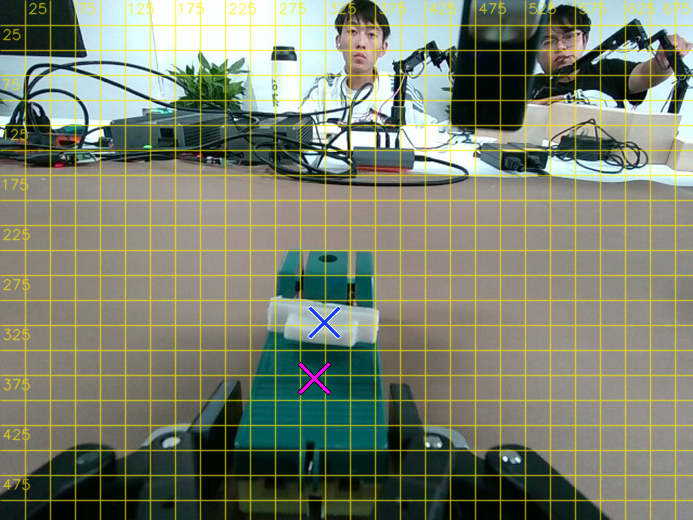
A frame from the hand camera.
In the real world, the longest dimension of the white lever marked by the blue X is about 0.038 metres.
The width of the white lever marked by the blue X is 0.014 metres.
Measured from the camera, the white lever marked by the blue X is 0.141 metres away.
